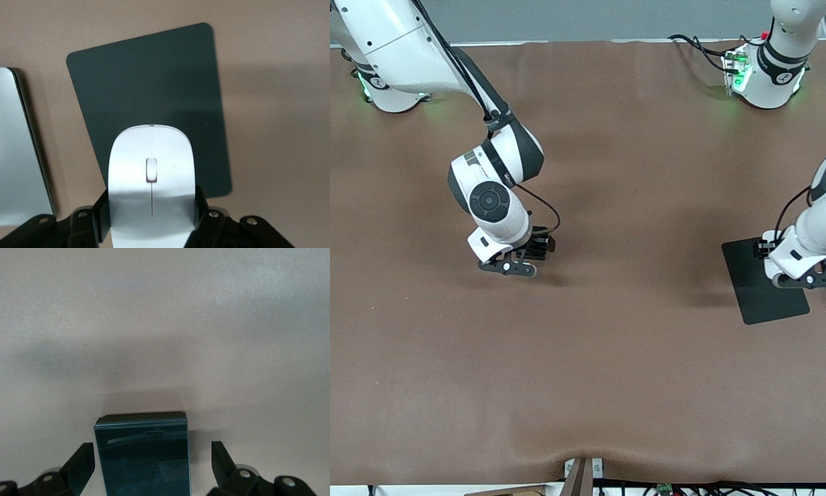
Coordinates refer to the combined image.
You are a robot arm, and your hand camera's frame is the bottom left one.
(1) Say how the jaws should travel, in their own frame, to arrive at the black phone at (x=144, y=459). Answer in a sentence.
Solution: The fingertips need to go 0.3 inches to the left, 0.3 inches down and 0.4 inches back.
